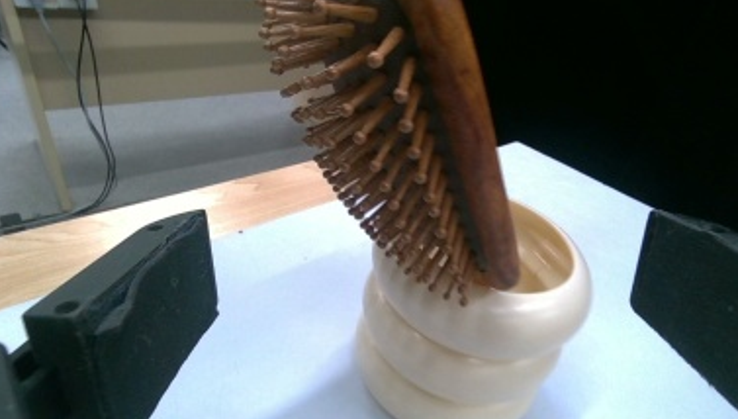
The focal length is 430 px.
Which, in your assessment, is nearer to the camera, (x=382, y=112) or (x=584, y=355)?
(x=382, y=112)

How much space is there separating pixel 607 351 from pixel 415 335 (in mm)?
175

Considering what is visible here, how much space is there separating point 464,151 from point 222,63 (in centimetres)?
147.6

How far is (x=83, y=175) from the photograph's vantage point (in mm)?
1435

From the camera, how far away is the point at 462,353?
17.4 cm

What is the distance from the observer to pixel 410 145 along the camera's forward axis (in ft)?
0.307

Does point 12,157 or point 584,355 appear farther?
point 12,157

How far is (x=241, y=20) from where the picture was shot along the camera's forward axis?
1382mm

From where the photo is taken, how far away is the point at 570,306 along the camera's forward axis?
0.565 feet

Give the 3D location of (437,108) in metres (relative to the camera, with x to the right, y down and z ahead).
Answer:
(0.016, -0.024, 0.100)

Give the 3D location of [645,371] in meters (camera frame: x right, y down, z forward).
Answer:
(0.181, 0.106, 0.270)

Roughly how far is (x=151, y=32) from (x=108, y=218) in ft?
3.683

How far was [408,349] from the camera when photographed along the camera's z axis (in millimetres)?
184

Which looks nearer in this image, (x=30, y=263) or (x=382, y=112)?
(x=382, y=112)

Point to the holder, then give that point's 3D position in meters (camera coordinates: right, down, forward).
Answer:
(470, 359), at (0.043, 0.064, 0.178)

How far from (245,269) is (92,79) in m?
1.222

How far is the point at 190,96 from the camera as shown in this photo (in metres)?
1.399

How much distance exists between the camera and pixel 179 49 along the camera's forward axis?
1.311 metres
